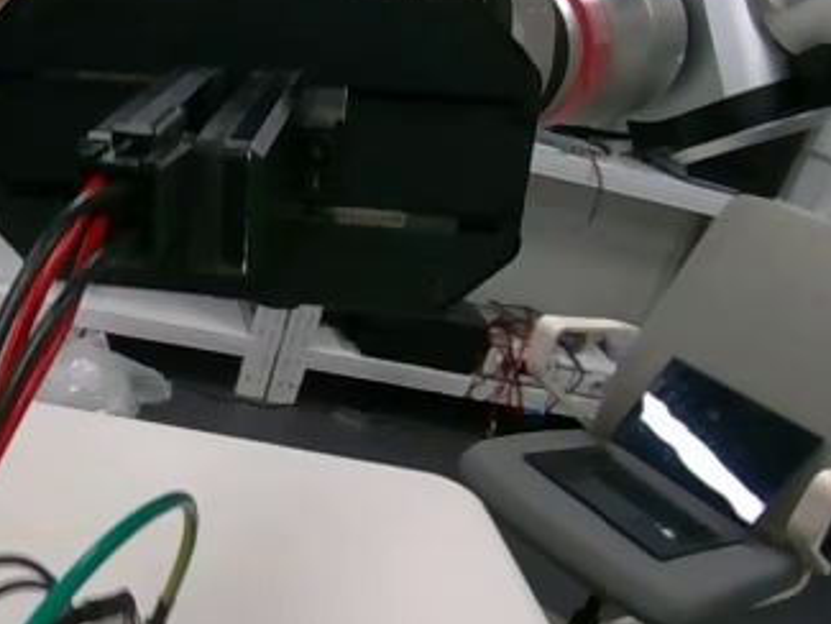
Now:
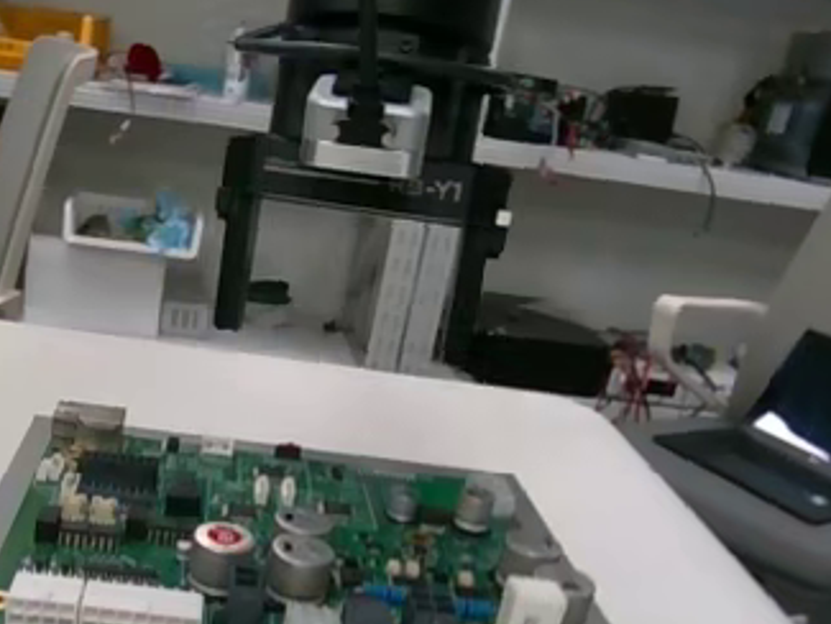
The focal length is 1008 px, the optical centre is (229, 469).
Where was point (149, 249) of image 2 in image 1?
hidden
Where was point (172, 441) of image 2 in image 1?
out of view
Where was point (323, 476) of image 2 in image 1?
out of view
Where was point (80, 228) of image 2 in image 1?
out of view
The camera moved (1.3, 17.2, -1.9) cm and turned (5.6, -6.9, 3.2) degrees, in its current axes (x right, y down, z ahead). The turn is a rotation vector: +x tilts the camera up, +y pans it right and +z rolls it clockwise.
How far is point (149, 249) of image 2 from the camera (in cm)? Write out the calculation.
In image 1: hidden, so can't triangulate
Estimated depth ≈ 270.1 cm
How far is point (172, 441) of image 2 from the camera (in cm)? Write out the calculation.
In image 1: out of view, so can't triangulate
Estimated depth ≈ 39.0 cm
